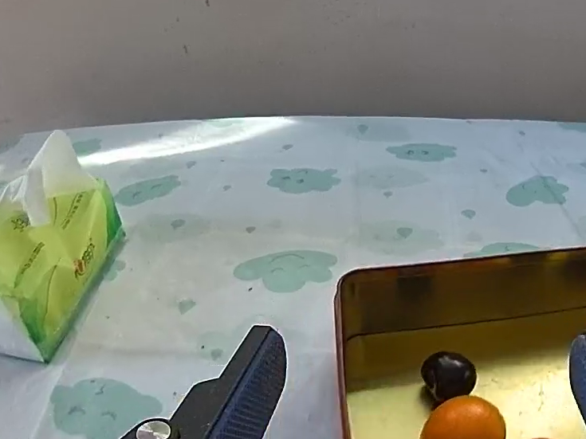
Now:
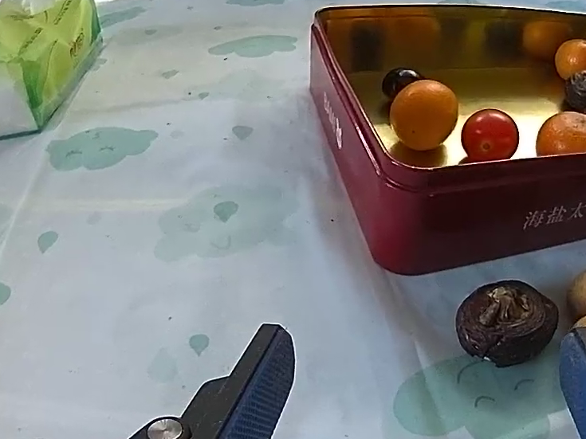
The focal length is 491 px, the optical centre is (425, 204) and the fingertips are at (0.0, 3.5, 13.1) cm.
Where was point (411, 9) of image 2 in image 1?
[464, 263]
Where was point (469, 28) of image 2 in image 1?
[544, 261]
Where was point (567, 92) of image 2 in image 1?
out of view
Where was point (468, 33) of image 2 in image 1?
[542, 265]
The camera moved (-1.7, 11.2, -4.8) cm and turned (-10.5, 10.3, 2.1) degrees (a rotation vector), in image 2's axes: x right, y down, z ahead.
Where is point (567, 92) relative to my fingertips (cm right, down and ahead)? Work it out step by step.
Same point in image 1: out of view, so can't triangulate
Estimated depth ~ 32.2 cm
Right of the camera ~ 9.7 cm
Down from the camera ~ -7.8 cm
Offset = (right, down, depth) - fingertips = (9.7, -7.8, 32.2) - (0.0, 3.5, 13.1) = (9.7, -11.3, 19.1) cm
Between the fingers? no
